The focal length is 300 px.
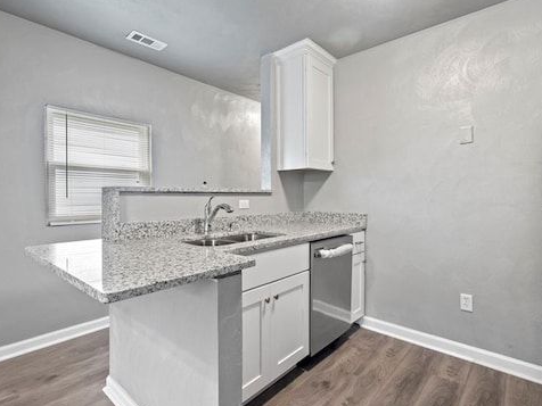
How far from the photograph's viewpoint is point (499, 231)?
2122 mm

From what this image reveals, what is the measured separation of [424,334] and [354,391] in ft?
2.95

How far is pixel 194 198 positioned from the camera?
196cm

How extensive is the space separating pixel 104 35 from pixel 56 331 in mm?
2284

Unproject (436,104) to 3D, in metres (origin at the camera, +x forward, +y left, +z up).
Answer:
(2.30, -1.18, 0.72)

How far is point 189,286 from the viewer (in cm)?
111

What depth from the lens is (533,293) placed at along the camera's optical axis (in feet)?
6.65

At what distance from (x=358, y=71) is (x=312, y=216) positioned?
1339 millimetres

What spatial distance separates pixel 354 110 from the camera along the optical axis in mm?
2692

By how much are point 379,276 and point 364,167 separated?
914 mm

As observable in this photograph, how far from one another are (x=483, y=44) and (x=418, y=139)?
69cm

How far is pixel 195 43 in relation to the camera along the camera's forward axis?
2.38 m

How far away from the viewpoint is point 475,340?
2.19 metres

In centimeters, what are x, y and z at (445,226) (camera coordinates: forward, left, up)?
(230, -123, -17)

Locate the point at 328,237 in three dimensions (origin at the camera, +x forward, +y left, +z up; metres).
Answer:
(2.13, -0.38, -0.23)

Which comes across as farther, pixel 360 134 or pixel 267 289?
pixel 360 134

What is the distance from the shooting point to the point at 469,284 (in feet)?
7.28

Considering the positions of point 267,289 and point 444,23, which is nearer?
point 267,289

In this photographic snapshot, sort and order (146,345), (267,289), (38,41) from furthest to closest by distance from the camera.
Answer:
(38,41)
(267,289)
(146,345)

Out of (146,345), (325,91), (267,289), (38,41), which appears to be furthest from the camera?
(325,91)

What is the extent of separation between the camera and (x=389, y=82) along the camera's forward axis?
250 cm

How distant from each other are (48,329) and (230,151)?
247cm
